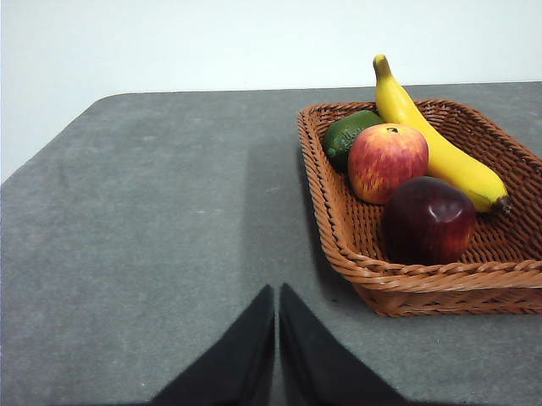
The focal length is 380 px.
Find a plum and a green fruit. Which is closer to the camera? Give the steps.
Plum: at (428, 221), depth ~ 25.7 cm
Green fruit: at (350, 134), depth ~ 38.4 cm
Compare the depths: 25.7 < 38.4
Answer: plum
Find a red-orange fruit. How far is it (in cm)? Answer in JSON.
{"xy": [387, 161], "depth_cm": 32.0}
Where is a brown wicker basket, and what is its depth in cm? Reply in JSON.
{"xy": [406, 277], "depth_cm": 21.0}
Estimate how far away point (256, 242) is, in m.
0.33
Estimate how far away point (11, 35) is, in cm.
62.8
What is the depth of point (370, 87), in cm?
71.0
